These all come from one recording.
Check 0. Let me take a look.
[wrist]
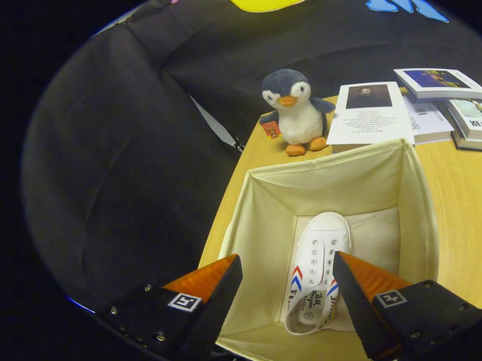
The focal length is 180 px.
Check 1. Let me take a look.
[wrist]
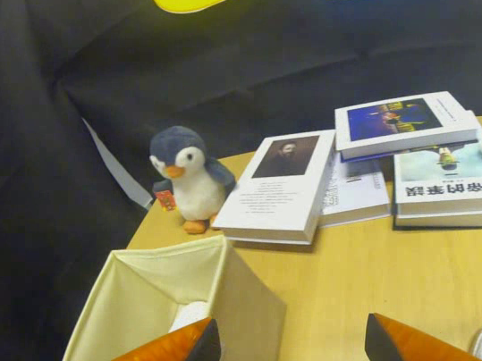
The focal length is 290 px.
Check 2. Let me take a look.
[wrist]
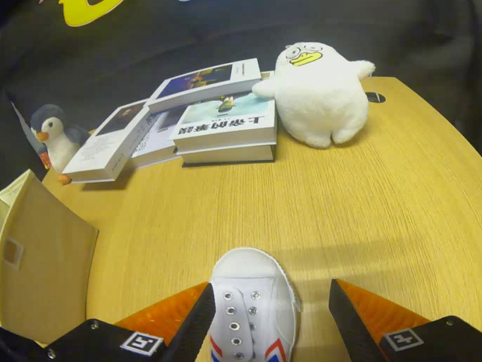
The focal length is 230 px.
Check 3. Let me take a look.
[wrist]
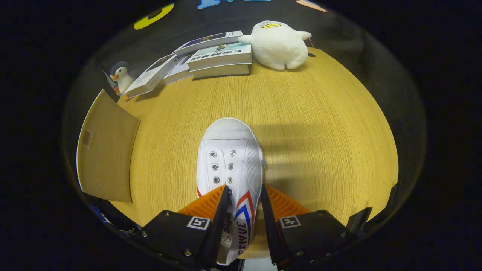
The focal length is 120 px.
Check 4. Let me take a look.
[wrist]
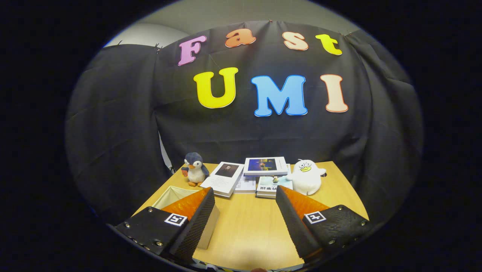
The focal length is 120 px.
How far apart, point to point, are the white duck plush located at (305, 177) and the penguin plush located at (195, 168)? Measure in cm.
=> roughly 55.4 centimetres
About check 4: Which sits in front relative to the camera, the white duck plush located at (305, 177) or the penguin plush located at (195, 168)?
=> It's the white duck plush.
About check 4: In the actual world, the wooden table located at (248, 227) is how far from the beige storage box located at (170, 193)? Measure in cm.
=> Straight line: 36.0 centimetres.
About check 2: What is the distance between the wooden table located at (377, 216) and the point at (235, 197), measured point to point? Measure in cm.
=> Looks like 19.3 centimetres.
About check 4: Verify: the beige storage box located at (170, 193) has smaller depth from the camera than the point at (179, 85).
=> yes
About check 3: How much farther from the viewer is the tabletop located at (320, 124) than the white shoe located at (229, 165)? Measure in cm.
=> 5.1 centimetres behind.
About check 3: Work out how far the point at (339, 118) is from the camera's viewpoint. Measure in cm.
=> Somewhere near 19.0 centimetres.
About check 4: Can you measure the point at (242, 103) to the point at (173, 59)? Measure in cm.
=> The distance is about 80.6 centimetres.
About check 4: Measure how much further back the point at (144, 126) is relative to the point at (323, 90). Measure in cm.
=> The gap is 16.6 centimetres.
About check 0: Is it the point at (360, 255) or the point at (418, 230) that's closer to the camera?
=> That would be the point at (418, 230).
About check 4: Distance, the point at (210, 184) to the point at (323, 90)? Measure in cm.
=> It's about 94.2 centimetres.
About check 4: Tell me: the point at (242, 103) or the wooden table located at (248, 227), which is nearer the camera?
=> The wooden table located at (248, 227) is closer.
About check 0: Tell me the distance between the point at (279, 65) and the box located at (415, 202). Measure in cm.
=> Approximately 67.3 centimetres.
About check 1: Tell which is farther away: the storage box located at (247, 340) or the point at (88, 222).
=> That's the point at (88, 222).
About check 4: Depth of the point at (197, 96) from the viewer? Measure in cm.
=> 81.1 centimetres.
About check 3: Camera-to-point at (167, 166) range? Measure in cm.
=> Roughly 20.0 centimetres.
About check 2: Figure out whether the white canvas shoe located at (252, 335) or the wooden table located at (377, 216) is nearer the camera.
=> That would be the white canvas shoe.
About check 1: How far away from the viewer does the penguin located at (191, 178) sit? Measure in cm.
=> Depth: 51.6 centimetres.
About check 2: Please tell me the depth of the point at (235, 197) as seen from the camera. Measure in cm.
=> Maybe 32.6 centimetres.
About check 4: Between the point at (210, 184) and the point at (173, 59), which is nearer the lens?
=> The point at (210, 184) is in front.
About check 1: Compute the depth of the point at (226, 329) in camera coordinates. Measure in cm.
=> I'd say 22.6 centimetres.
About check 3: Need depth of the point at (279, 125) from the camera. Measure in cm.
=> 20.2 centimetres or so.
